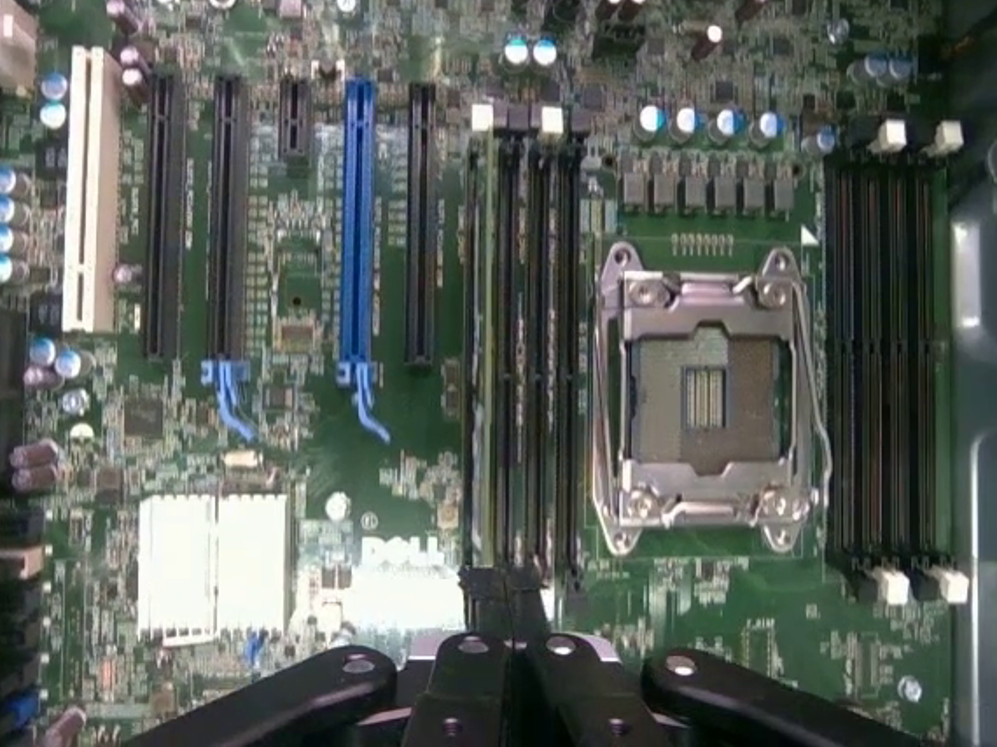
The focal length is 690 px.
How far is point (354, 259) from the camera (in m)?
0.223
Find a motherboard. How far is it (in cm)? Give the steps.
Position in the image: (523, 256)
Opposite edges: (32, 339), (947, 331)
Size in the image = √((947 − 32)² + (339 − 331)²) = 915 px
True size ≈ 30.9 cm
Depth = focal length × true size ÷ size in the image = 690 × 30.9 ÷ 915 = 23.3 cm
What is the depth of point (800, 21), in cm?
24.4
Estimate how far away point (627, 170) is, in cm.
23.5
